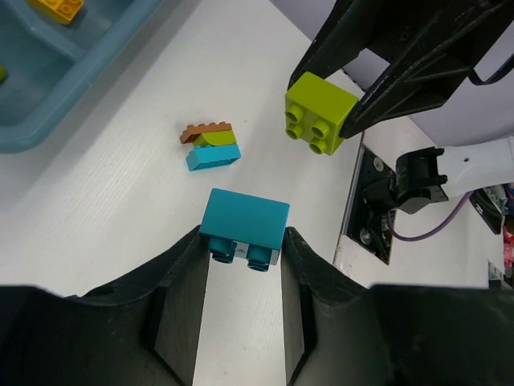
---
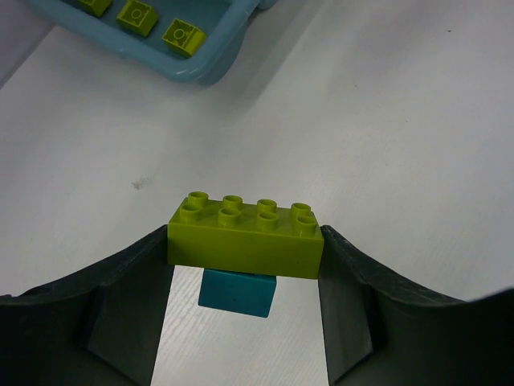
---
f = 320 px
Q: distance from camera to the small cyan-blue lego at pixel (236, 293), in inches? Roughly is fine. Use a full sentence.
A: The camera depth at the small cyan-blue lego at pixel (236, 293) is 5 inches.
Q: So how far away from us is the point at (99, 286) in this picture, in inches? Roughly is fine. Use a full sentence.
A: The point at (99, 286) lies at roughly 3 inches from the camera.
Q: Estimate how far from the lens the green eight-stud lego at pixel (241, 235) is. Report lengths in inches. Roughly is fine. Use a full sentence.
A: The green eight-stud lego at pixel (241, 235) appears at a camera distance of 5 inches.
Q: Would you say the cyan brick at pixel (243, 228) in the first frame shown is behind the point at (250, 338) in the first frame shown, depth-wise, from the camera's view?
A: no
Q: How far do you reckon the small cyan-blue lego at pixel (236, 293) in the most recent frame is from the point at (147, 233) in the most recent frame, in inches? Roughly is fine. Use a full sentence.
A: A string stretched from the small cyan-blue lego at pixel (236, 293) in the most recent frame to the point at (147, 233) in the most recent frame would measure 9 inches.
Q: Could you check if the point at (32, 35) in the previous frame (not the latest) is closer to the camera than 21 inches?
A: yes
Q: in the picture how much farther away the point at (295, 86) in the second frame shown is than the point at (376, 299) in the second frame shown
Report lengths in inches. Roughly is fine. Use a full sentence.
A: The depth of the point at (295, 86) in the second frame shown minus the depth of the point at (376, 299) in the second frame shown comes out to 12 inches.
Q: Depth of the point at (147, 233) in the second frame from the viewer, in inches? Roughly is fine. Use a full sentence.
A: The estimated depth of the point at (147, 233) in the second frame from the camera is 14 inches.
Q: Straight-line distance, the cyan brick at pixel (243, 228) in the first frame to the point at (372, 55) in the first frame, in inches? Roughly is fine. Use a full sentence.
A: Going straight from the cyan brick at pixel (243, 228) in the first frame to the point at (372, 55) in the first frame covers 26 inches.
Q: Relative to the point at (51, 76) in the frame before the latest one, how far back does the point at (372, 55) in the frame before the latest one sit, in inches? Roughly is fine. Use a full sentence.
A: The depth of the point at (372, 55) in the frame before the latest one exceeds that of the point at (51, 76) in the frame before the latest one by 13 inches.
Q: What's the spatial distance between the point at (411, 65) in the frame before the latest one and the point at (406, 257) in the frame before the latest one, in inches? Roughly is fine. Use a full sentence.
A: A string stretched from the point at (411, 65) in the frame before the latest one to the point at (406, 257) in the frame before the latest one would measure 21 inches.
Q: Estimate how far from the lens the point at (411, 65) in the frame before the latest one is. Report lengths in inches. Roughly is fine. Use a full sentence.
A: The range from the camera to the point at (411, 65) in the frame before the latest one is 6 inches.
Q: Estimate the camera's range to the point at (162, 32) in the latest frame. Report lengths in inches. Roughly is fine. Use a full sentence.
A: The point at (162, 32) in the latest frame has a depth from the camera of 16 inches.
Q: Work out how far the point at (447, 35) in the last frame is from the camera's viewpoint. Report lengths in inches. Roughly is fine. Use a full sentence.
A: In camera coordinates, the point at (447, 35) in the last frame has a depth of 14 inches.
